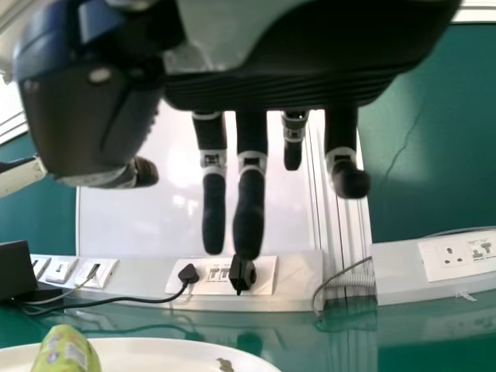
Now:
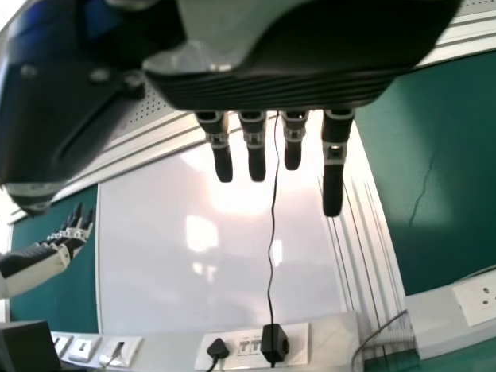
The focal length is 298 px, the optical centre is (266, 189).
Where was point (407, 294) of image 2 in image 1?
[374, 242]
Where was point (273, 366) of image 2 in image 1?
[238, 293]
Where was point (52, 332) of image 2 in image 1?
[31, 254]
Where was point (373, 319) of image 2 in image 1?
[339, 261]
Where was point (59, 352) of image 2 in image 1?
[36, 273]
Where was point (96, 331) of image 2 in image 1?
[73, 253]
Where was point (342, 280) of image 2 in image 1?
[314, 221]
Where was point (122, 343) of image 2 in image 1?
[98, 265]
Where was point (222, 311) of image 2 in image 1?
[197, 239]
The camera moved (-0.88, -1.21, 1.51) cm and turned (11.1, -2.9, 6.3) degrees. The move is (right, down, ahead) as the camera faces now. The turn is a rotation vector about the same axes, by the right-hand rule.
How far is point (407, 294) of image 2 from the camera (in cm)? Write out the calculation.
In image 1: (374, 242)
Lens distortion: too large to triangulate
Depth by eye ≈ 51.2 cm
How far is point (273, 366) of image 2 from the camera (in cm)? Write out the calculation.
In image 1: (238, 293)
Lens distortion: too large to triangulate
Depth by eye ≈ 44.6 cm
